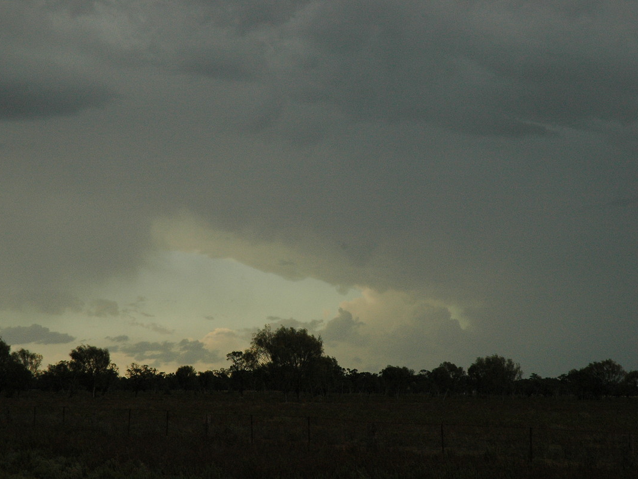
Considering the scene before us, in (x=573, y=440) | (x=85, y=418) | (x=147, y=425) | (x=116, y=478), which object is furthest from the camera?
(x=85, y=418)

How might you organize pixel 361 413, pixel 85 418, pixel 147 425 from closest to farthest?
pixel 147 425, pixel 85 418, pixel 361 413

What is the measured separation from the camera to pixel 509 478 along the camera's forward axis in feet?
52.0

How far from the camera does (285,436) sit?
29326 mm

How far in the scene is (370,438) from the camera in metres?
23.7

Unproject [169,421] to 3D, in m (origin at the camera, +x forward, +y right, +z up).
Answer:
(38.50, -10.55, -12.94)

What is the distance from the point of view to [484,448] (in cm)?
2530

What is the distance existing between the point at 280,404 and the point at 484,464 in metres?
56.7

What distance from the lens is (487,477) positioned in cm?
1596

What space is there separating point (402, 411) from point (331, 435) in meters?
32.5

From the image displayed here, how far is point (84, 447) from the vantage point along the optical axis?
23.2 meters

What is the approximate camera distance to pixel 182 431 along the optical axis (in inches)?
1199

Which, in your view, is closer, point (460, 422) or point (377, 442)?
point (377, 442)

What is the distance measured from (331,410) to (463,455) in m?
36.8

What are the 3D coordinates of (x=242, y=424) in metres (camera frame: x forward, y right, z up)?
(37.34, -5.26, -12.73)

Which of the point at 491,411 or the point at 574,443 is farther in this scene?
the point at 491,411

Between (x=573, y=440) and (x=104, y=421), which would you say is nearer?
(x=573, y=440)

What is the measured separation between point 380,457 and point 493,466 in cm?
392

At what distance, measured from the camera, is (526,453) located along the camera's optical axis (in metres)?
23.0

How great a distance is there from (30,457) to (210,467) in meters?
8.83

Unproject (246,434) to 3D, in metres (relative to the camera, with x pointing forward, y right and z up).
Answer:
(29.65, -3.95, -10.70)

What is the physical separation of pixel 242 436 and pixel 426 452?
1013cm

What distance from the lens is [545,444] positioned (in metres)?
26.4
